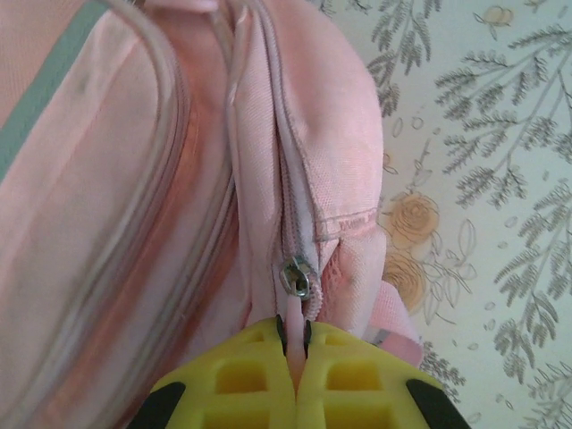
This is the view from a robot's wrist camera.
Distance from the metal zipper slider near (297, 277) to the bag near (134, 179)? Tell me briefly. About 3.5 inches.
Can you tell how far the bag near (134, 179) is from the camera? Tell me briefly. 5.9 inches or so.
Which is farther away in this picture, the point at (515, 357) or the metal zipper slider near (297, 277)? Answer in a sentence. The point at (515, 357) is the more distant one.
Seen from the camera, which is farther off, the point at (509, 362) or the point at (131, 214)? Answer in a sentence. The point at (509, 362) lies farther out.
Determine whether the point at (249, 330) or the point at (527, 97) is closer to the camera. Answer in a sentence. The point at (249, 330) sits closer.
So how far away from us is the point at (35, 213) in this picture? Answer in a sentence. The camera is 6.2 inches from the point at (35, 213).
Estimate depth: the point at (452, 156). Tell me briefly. Depth: 7.8 inches.
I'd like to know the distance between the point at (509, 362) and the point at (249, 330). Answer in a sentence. It comes to 6.8 inches.
